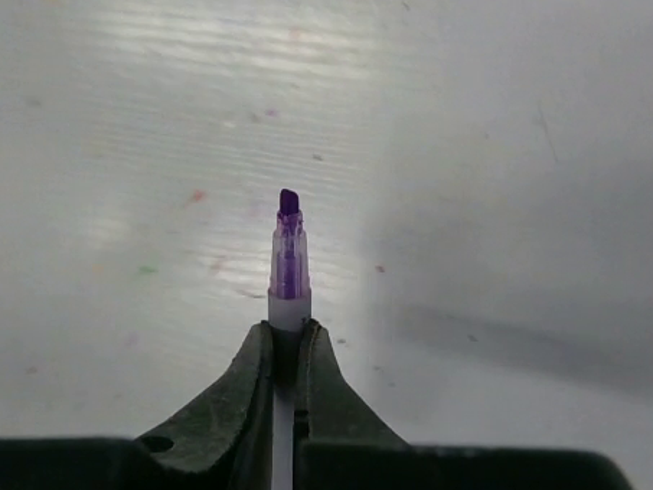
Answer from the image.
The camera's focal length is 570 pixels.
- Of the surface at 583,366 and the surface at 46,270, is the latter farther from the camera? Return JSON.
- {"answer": true}
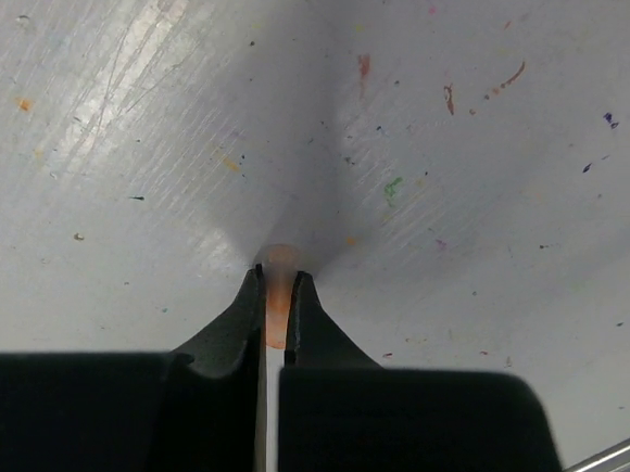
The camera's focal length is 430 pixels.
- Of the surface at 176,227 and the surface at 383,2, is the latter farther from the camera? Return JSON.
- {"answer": false}
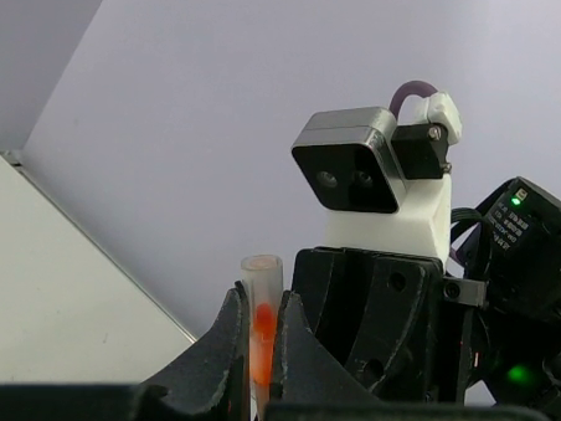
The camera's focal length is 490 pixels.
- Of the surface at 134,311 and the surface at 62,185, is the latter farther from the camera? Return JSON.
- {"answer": true}
